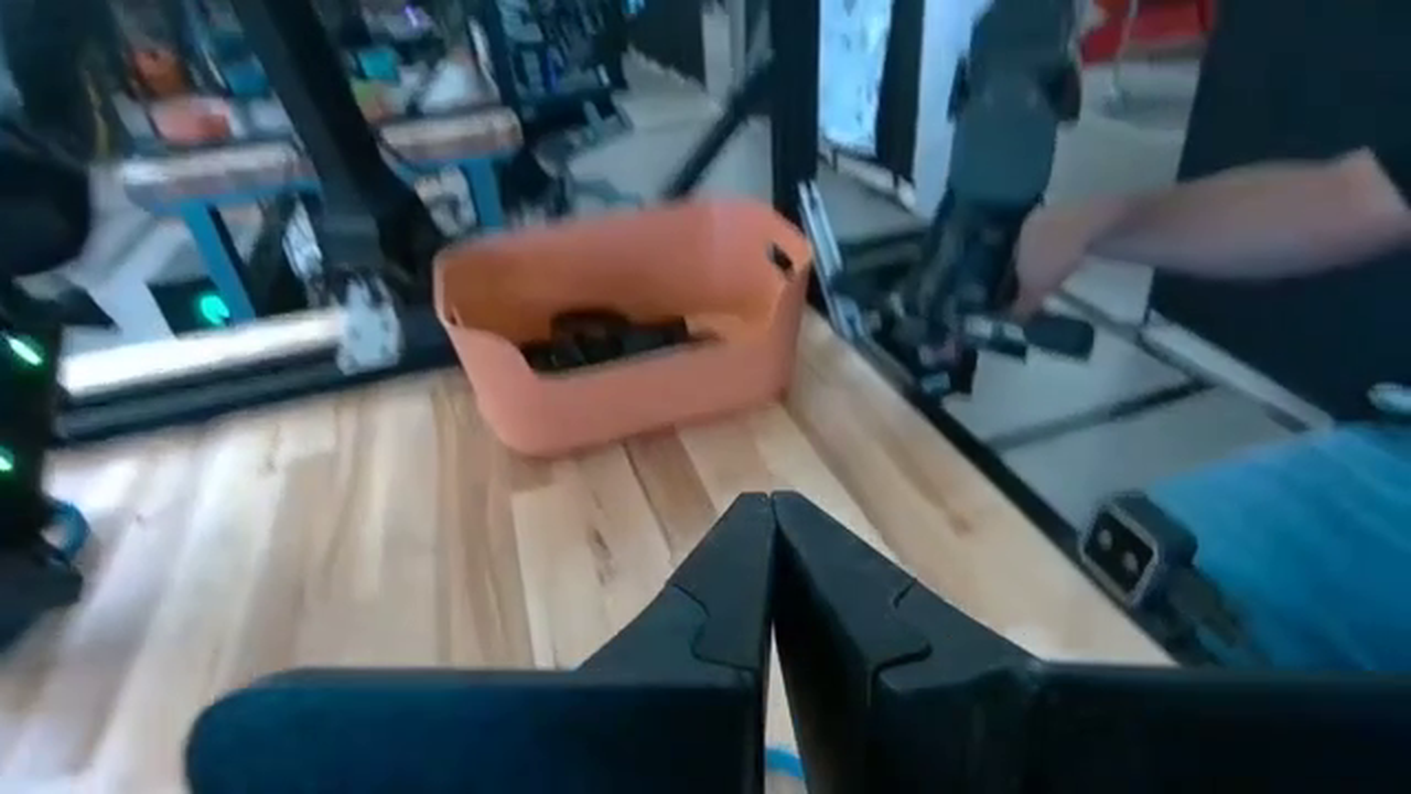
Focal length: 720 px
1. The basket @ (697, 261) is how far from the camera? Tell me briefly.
The basket @ (697, 261) sits about 66.5 centimetres away.
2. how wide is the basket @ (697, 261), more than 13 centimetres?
Yes.
